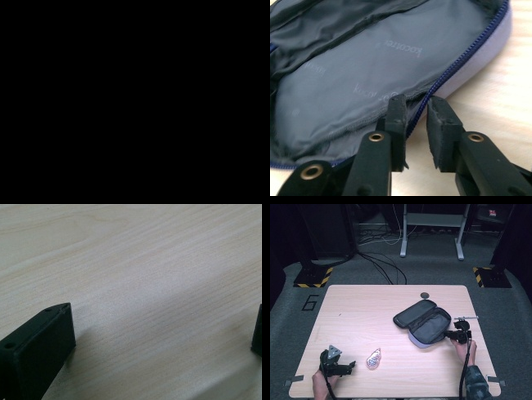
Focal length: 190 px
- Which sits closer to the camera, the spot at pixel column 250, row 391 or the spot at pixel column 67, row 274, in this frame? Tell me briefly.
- The spot at pixel column 250, row 391.
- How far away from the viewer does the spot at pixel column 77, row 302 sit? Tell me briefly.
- Estimated at 11.2 cm.
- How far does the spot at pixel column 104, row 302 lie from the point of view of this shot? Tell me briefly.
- About 11.0 cm.
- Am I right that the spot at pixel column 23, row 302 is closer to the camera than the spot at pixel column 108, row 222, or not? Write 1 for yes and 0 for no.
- 1
